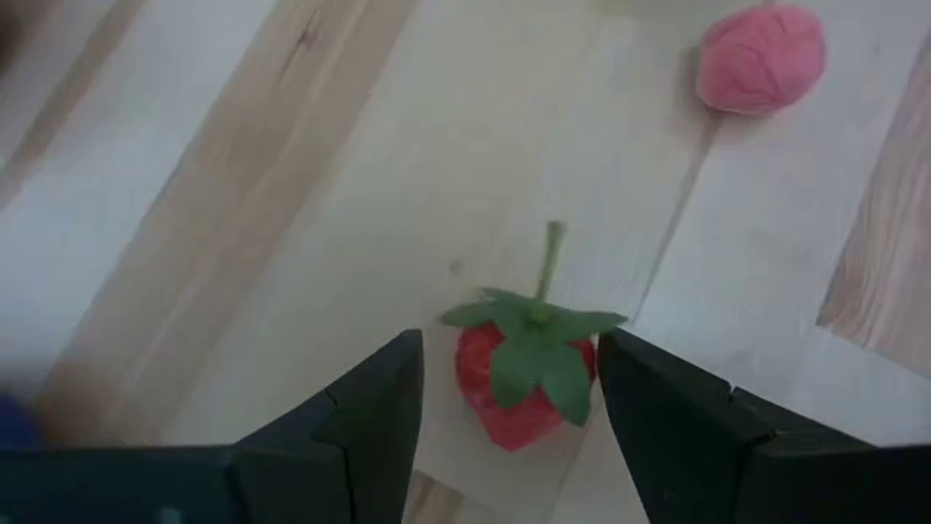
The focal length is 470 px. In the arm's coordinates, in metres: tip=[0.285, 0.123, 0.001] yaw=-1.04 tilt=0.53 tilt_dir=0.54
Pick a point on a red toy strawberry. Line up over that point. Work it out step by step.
Red toy strawberry: pixel (525, 354)
Going straight down, the gripper lands at: (512, 345)
Error right in the picture ≈ 0.002 m
Error up in the picture ≈ -0.002 m
Picture right, in the arm's axes = (cos(yaw), sin(yaw)) = (cos(-1.04), sin(-1.04)) = (0.506, -0.862)
Picture up, in the arm's axes = (-sin(yaw), cos(yaw)) = (0.862, 0.506)
Move = error right * picture right + error up * picture up = 0.002 * (0.506, -0.862) + (-0.002) * (0.862, 0.506) = (-0.001, -0.003) m
Goal = tip + move = (0.285, 0.123) + (-0.001, -0.003) = (0.284, 0.120) m
Distance to move = sqrt((-0.001)^2 + (-0.003)^2) = 0.003 m
Lined up to begin with (within 0.02 m)? 0.003 < 0.02, so yes
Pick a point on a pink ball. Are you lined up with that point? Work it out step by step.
Pink ball: pixel (764, 48)
Going straight down, the gripper lands at: (512, 345)
Error right in the picture ≈ 0.064 m
Error up in the picture ≈ 0.073 m
Picture right, in the arm's axes = (cos(yaw), sin(yaw)) = (cos(-1.04), sin(-1.04)) = (0.506, -0.862)
Picture up, in the arm's axes = (-sin(yaw), cos(yaw)) = (0.862, 0.506)
Move = error right * picture right + error up * picture up = 0.064 * (0.506, -0.862) + 0.073 * (0.862, 0.506) = (0.095, -0.018) m
Goal = tip + move = (0.285, 0.123) + (0.095, -0.018) = (0.380, 0.105) m
Distance to move = sqrt(0.095^2 + (-0.018)^2) = 0.097 m
Lined up (within 0.02 m)? 0.097 >= 0.02, so no
